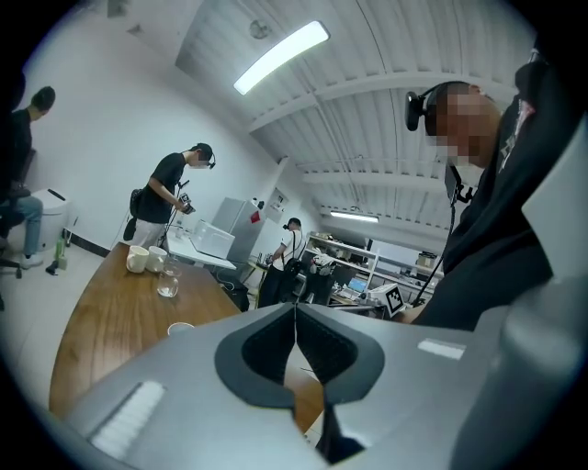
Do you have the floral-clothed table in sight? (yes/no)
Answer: no
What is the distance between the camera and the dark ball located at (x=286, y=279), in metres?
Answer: no dark ball in view
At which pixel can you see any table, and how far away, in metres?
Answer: (x=188, y=249), 1.02 m
